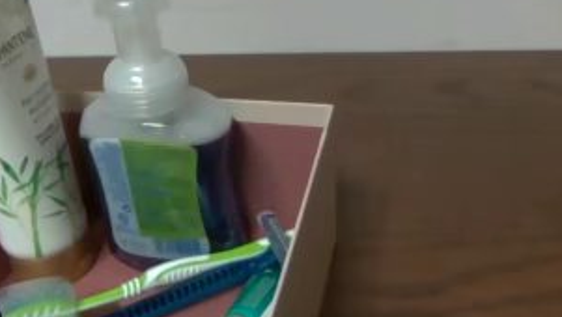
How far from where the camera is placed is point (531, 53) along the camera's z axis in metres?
0.587

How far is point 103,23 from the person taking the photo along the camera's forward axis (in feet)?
2.039

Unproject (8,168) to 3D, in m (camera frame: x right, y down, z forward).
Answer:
(-0.135, 0.005, 0.302)

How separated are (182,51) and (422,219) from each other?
13.66 inches

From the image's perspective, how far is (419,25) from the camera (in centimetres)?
58.7

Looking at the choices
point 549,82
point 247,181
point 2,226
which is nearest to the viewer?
point 2,226

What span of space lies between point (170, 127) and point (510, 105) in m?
0.321

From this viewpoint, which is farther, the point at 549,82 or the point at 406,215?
the point at 549,82

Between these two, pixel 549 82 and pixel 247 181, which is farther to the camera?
pixel 549 82

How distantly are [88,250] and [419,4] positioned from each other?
1.265 ft

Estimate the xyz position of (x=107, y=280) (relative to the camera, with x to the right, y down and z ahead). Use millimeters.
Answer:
(-100, 70, 353)

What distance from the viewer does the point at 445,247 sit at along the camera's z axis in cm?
36.1

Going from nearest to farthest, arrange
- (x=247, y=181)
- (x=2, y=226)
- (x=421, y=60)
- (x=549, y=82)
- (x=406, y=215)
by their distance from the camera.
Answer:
(x=2, y=226), (x=247, y=181), (x=406, y=215), (x=549, y=82), (x=421, y=60)

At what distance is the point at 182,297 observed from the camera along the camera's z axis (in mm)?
326

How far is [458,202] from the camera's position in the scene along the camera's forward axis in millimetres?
397

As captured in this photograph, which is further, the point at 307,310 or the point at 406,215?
the point at 406,215

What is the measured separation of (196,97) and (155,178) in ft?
0.151

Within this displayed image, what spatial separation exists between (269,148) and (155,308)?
0.347ft

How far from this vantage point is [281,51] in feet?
2.028

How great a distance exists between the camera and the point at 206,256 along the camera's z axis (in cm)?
33.1

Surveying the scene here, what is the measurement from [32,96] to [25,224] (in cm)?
6.9

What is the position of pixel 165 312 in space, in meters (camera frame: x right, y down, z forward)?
(-0.061, 0.081, 0.323)

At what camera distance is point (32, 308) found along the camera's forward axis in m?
0.281
